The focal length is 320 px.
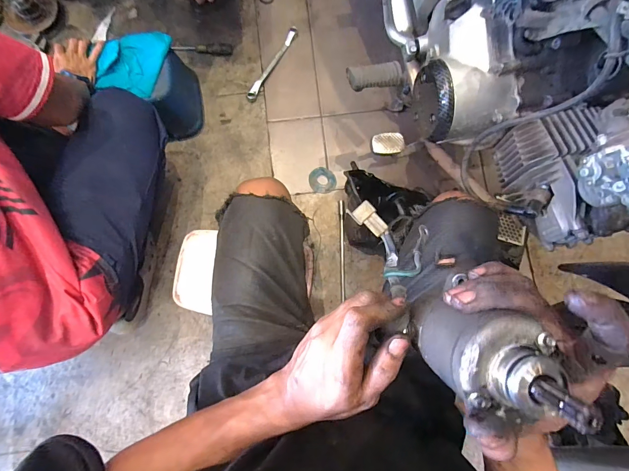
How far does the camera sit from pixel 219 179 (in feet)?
2.77

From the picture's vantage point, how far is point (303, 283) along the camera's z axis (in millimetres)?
551

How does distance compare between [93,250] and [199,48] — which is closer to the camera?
[93,250]

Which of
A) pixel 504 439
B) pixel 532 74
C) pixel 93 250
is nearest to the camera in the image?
pixel 504 439

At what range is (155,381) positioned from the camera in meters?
0.79

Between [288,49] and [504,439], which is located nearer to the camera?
[504,439]

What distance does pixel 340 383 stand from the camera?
23.0 centimetres

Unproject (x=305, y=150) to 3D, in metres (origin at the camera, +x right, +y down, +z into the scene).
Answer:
(-0.025, -0.230, 0.870)

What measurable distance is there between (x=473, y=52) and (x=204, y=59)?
710 millimetres

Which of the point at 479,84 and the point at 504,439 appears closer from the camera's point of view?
the point at 504,439

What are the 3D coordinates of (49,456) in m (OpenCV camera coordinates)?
(-0.230, 0.192, 0.280)

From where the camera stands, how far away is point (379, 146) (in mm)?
554

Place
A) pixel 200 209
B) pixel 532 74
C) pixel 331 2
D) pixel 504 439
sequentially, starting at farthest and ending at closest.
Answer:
pixel 331 2 > pixel 200 209 > pixel 532 74 > pixel 504 439

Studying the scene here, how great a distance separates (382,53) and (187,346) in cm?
95.4

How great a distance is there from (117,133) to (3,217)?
0.21 meters

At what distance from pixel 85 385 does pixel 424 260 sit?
85.4 centimetres

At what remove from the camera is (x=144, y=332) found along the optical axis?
0.79m

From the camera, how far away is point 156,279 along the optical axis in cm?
81.3

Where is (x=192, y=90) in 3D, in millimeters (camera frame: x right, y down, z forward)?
(-317, -376, 836)

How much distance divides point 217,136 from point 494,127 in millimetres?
659

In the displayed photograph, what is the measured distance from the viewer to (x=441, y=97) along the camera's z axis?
48.5cm

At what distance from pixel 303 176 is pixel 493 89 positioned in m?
0.48

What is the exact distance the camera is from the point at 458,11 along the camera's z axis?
0.48 meters
